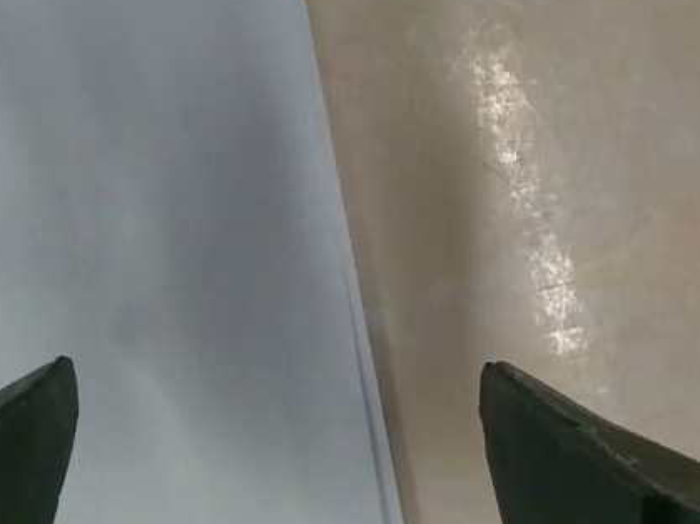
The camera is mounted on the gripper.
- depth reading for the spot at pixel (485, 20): 15 centimeters.
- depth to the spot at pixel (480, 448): 17 centimeters.
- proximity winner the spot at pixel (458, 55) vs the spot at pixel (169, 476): The spot at pixel (458, 55).
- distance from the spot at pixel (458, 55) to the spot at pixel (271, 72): 4 centimeters.
